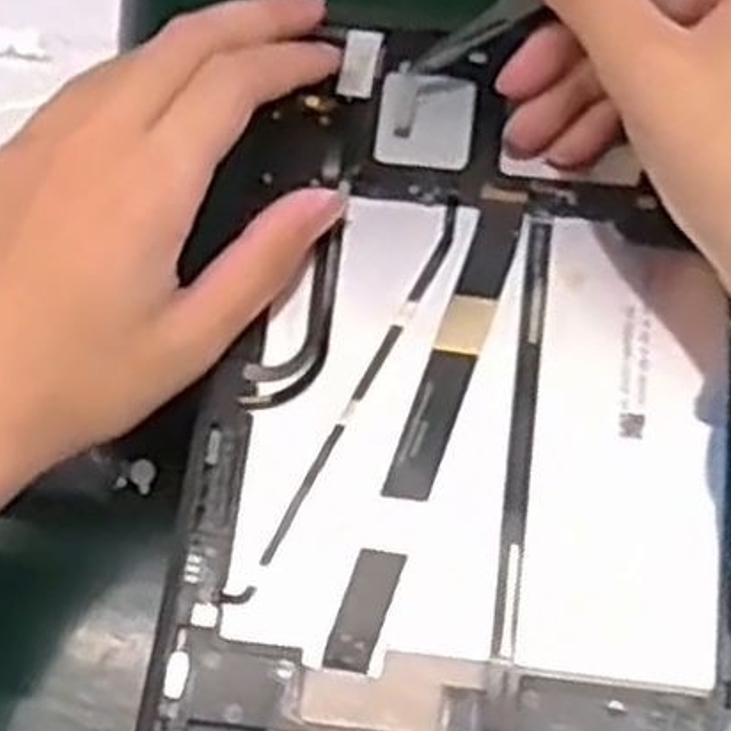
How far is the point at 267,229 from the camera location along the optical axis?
35.4 cm

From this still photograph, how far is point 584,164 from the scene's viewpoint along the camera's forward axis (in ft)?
1.24

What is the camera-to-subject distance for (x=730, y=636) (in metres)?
0.33

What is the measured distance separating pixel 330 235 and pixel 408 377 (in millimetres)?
50

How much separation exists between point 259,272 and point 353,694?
12.1 cm

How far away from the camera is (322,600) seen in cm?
33.5

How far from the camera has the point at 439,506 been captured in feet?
1.14

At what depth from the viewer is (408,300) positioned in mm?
368

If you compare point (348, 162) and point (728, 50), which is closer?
point (728, 50)

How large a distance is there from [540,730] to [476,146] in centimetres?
17.5

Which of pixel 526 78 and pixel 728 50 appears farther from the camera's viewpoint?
pixel 526 78

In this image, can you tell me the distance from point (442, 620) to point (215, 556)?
0.212 ft

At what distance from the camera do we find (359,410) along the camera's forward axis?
356 mm

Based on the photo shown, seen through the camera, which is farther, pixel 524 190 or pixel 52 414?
pixel 524 190

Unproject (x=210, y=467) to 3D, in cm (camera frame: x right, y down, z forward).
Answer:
(-4.4, 2.9, 34.8)

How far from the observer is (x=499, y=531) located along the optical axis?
0.34m

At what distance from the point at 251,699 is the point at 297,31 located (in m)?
0.19

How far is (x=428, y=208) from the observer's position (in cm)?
37.9

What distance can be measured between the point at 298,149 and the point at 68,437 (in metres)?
0.11

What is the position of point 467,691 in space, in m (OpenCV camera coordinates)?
(0.027, 0.086, 0.323)

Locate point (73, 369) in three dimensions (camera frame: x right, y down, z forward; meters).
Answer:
(-0.078, 0.001, 0.332)
